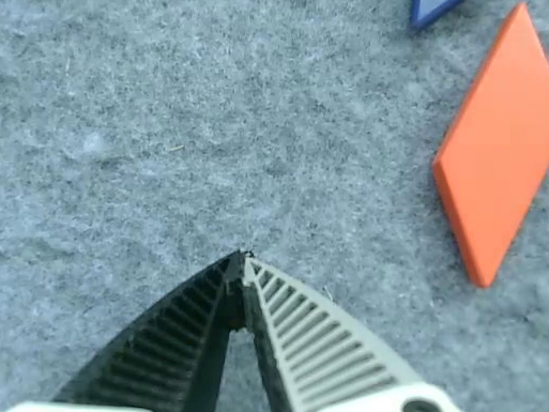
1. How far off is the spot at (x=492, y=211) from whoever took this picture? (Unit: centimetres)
12.3cm.
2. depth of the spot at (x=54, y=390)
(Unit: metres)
Estimated at 0.134m.
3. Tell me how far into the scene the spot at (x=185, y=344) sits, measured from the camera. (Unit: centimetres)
It's about 9.6cm away.
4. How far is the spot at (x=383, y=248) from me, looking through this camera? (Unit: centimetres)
The spot at (x=383, y=248) sits about 13.3cm away.
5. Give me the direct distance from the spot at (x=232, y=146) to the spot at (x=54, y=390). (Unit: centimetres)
~8.3cm
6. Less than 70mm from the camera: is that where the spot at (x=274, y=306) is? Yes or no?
no
